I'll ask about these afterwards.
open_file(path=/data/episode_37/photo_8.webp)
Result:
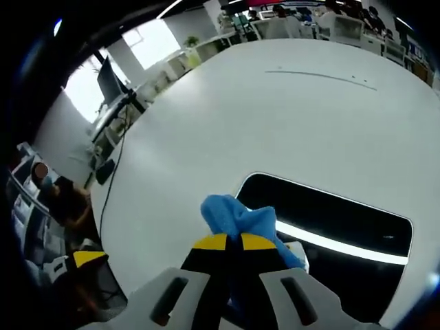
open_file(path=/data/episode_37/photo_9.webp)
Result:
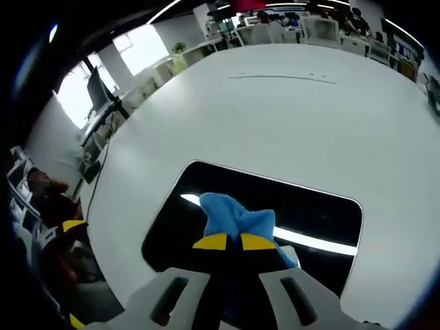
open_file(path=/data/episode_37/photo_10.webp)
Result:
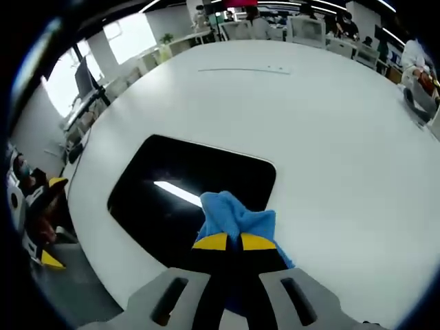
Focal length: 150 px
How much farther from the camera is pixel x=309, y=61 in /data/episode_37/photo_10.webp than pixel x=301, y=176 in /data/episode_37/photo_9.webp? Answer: 20.4cm.
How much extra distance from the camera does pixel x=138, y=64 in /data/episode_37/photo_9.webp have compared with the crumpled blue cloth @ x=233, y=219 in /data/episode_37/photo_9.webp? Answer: 304.0cm.
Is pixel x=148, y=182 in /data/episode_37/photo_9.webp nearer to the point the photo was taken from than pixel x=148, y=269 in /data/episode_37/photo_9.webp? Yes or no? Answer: No.
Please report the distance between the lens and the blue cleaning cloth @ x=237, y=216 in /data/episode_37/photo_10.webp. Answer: 11.4cm.
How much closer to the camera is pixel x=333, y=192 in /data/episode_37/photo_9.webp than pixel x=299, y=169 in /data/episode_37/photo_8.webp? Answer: 2.6cm.
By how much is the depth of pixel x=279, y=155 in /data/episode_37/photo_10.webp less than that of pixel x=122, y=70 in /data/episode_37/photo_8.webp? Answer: 259.3cm.
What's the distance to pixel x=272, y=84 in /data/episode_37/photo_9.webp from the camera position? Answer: 28.3cm.
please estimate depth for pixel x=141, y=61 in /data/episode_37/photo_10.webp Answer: 292.6cm.
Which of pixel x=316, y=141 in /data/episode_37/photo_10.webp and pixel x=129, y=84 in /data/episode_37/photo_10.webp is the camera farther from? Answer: Pixel x=129, y=84 in /data/episode_37/photo_10.webp.
